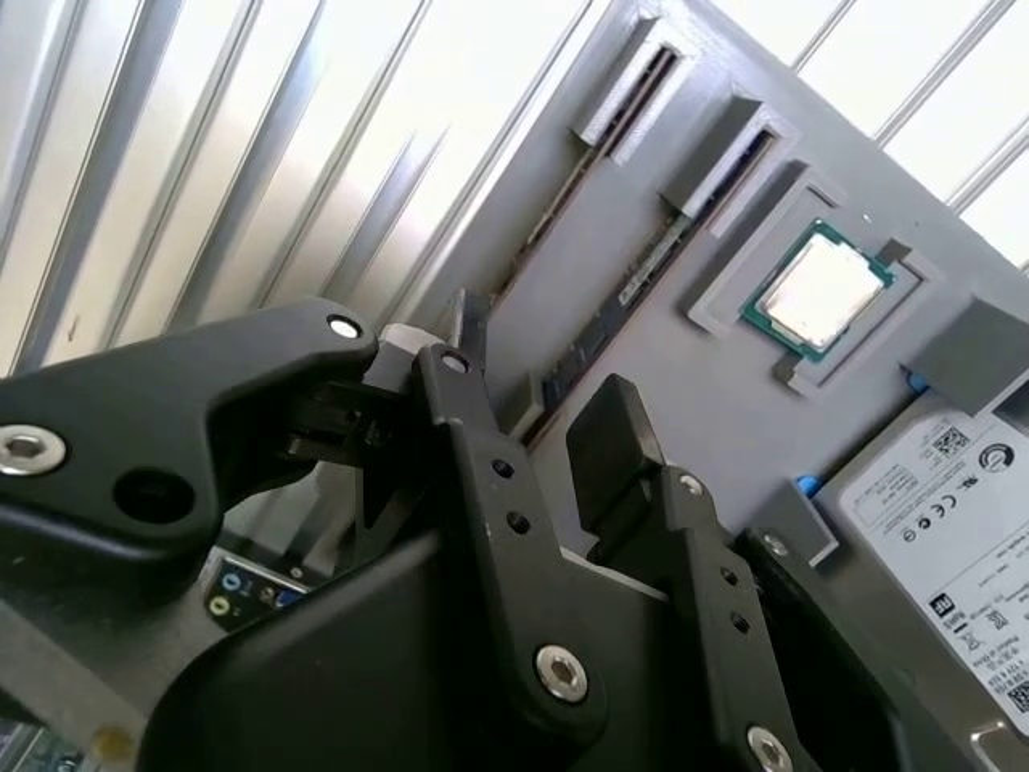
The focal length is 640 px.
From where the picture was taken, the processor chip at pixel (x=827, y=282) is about 205 mm away.
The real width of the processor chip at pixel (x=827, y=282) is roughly 36 mm.
